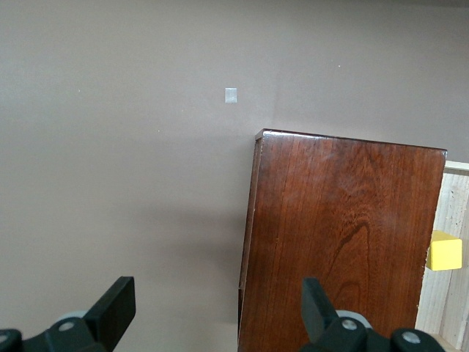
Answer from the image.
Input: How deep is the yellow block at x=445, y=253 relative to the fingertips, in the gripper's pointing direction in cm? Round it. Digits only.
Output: 28
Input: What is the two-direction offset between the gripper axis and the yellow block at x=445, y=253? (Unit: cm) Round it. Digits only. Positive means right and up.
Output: [+34, -8]
